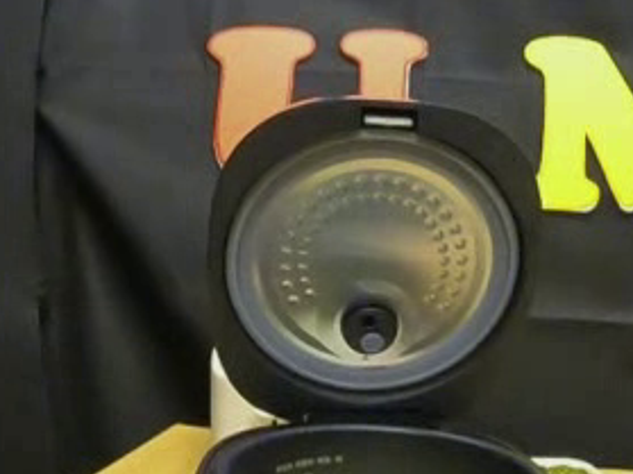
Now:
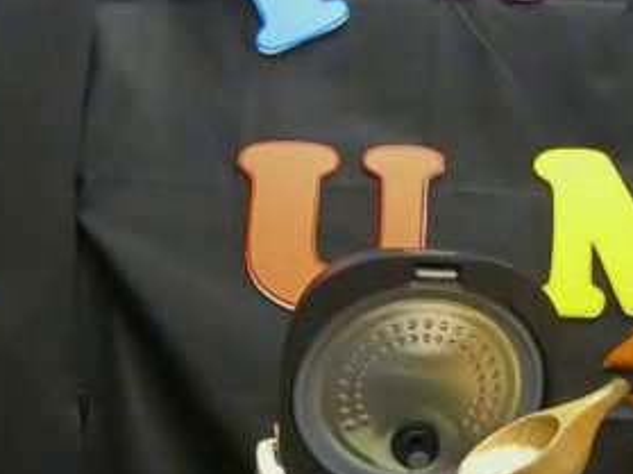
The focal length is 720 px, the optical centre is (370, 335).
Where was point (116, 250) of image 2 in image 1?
[77, 141]
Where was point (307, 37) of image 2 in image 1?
out of view
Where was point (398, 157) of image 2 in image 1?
[377, 42]
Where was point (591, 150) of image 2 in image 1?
[585, 40]
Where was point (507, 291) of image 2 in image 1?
[472, 144]
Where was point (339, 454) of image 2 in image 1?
[281, 335]
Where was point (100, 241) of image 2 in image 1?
[61, 132]
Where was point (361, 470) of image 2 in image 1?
[307, 355]
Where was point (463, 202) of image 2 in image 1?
[448, 89]
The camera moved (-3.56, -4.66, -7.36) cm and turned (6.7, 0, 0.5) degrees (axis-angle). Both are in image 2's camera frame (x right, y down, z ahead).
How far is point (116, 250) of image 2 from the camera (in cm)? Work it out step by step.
Same point in image 1: (77, 141)
Lens distortion: too large to triangulate
Depth ~ 104.6 cm
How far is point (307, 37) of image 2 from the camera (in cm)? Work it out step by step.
Same point in image 1: out of view, so can't triangulate
Depth ~ 107.5 cm
